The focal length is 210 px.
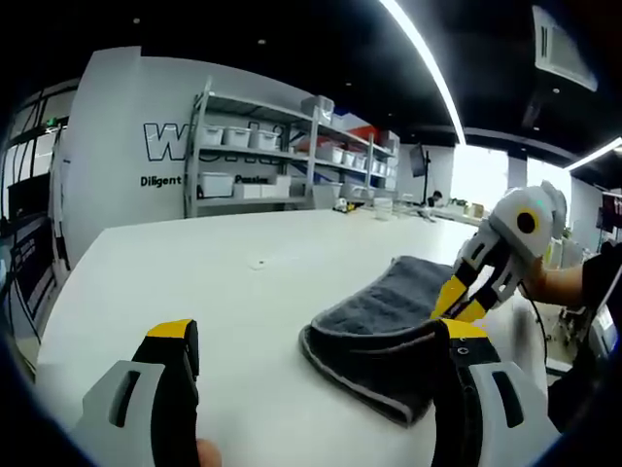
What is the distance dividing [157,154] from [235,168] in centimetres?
109.0

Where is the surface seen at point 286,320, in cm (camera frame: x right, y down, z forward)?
(-3.9, 11.7, 25.8)

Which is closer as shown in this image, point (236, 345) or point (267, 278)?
point (236, 345)

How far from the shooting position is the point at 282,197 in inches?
102.44

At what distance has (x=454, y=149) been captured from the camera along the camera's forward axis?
15.378ft

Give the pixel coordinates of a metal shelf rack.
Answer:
(262, 156)

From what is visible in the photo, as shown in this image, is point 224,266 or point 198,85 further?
point 198,85

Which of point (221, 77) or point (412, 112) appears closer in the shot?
point (221, 77)

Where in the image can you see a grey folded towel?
[374, 325]

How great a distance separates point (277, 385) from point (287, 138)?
323.8 centimetres

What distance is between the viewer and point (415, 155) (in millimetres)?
2095

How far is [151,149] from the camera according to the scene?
163.1 centimetres

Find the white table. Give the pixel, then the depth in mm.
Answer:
(193, 282), 316 mm

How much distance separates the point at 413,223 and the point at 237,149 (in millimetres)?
1778

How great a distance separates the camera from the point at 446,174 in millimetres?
4961

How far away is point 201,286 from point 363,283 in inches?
11.81

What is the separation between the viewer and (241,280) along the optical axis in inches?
13.88

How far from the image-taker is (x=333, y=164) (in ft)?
9.858

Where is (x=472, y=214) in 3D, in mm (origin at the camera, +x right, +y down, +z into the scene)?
(2924, -350, 2993)

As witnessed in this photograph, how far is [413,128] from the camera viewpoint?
458.9 cm
